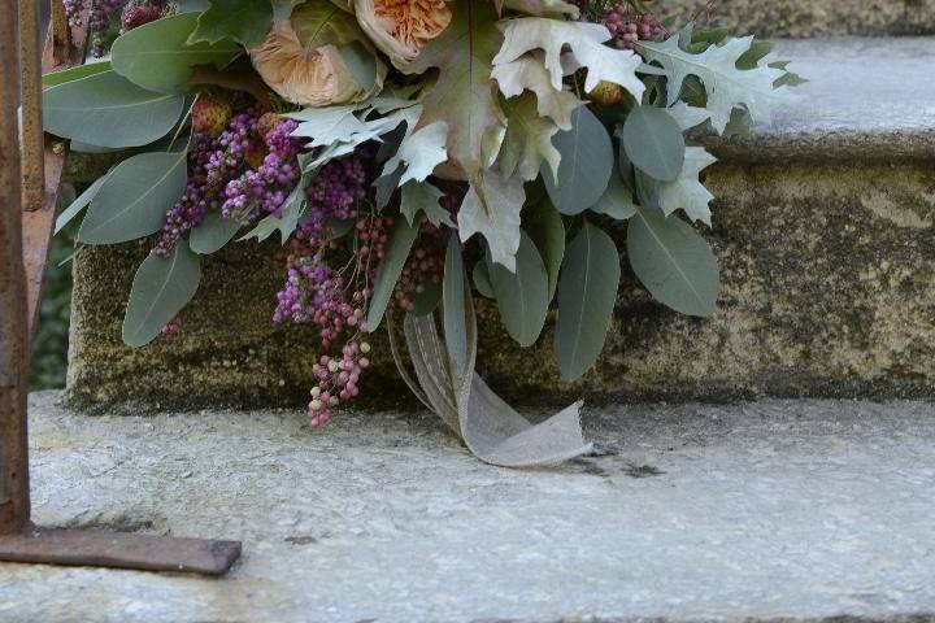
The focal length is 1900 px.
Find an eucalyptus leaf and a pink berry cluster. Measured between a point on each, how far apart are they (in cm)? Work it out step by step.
Eucalyptus leaf: pixel (586, 300), depth ≈ 99.3 cm
Pink berry cluster: pixel (235, 173), depth ≈ 99.0 cm
Difference across the image ≈ 19.4 cm
Depth difference = 99.3 - 99.0 = 0.3 cm
Distance = sqrt(difference across the image^2 + depth difference^2) = sqrt(19.4^2 + 0.3^2) = 19.4 cm
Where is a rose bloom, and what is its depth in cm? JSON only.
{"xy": [307, 69], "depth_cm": 95.9}
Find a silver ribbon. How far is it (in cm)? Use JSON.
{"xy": [481, 403], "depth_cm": 102.2}
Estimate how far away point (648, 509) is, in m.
0.903
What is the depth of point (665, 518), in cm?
89.2
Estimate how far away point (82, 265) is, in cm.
104.6
